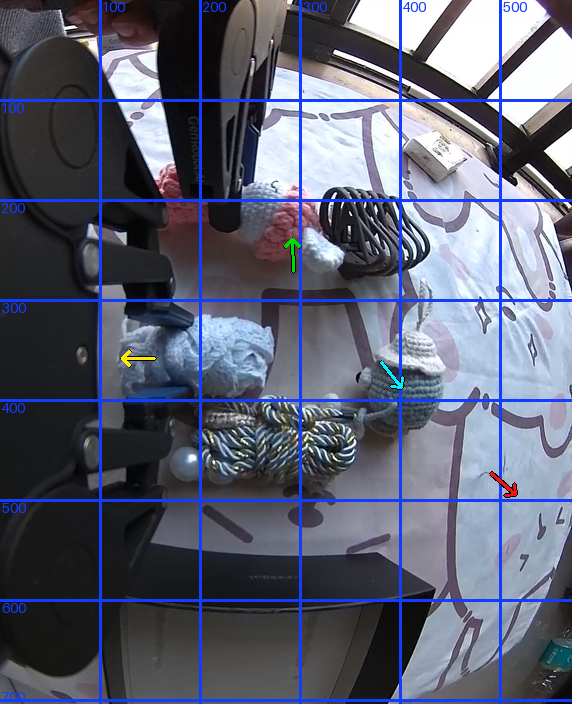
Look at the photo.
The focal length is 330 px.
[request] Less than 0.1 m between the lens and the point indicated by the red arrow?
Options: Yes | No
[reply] No
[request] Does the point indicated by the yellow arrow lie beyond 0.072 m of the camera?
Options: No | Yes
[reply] Yes
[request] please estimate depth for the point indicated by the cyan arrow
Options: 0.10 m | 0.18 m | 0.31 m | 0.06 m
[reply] 0.18 m
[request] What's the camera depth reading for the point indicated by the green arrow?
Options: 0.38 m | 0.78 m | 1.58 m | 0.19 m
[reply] 0.19 m
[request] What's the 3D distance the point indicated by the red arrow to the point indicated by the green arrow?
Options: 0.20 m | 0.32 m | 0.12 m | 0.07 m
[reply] 0.32 m
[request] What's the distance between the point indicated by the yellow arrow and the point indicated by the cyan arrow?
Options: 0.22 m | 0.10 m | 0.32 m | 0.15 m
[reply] 0.15 m
